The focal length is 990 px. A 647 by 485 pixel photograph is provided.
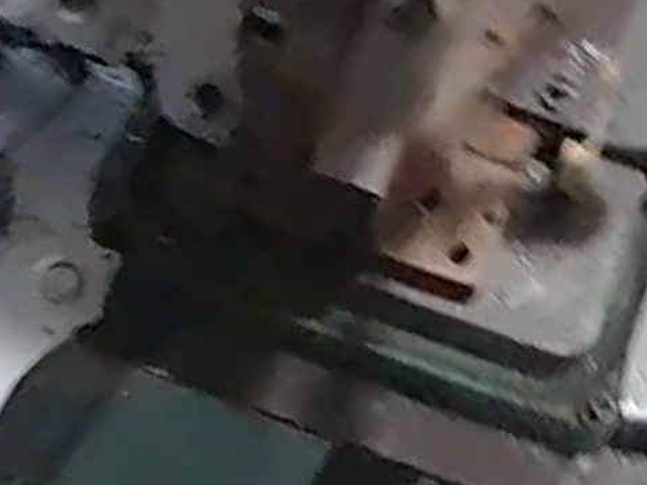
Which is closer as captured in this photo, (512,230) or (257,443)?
(512,230)

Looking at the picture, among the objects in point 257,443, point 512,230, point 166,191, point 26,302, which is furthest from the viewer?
point 257,443

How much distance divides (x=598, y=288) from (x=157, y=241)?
0.301 m

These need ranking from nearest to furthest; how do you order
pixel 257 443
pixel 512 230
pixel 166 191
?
1. pixel 512 230
2. pixel 166 191
3. pixel 257 443

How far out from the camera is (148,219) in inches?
27.66

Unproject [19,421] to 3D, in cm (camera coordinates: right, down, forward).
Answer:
(-41.6, 24.8, 137.5)

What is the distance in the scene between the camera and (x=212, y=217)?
2.228 ft

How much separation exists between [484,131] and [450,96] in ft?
0.106

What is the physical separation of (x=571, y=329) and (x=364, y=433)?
158mm

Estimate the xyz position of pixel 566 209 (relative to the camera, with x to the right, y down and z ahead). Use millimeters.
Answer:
(157, -21, 627)

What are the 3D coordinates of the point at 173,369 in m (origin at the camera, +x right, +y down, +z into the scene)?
(-0.103, 0.088, 0.684)

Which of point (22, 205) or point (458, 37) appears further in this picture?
point (22, 205)

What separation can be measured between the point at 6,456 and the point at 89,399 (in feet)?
0.439

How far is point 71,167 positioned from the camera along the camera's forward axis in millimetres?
725

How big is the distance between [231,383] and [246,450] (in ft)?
2.330

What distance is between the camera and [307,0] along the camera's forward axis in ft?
2.288

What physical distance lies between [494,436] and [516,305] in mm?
96

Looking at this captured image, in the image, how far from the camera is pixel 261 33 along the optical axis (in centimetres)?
70.8

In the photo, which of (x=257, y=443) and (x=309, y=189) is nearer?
(x=309, y=189)

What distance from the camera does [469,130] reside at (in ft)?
2.124

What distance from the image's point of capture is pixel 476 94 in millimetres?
655

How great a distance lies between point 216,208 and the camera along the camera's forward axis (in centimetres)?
67.2

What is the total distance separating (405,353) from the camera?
2.102 feet
